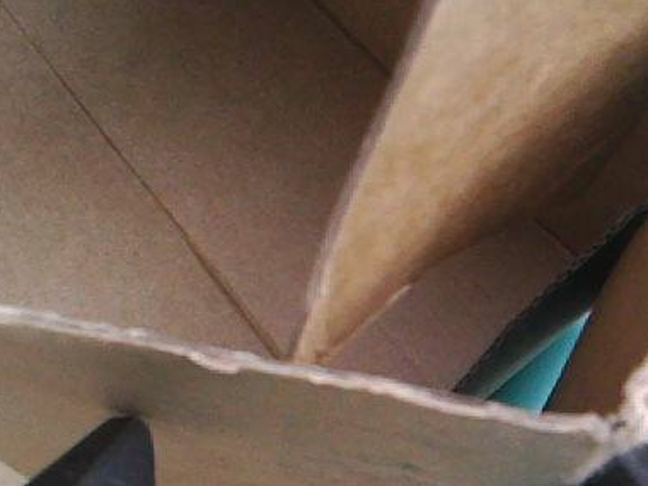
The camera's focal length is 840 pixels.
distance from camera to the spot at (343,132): 31 cm
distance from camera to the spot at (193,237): 29 cm
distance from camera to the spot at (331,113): 31 cm
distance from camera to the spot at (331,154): 30 cm
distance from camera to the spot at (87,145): 31 cm
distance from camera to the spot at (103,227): 30 cm
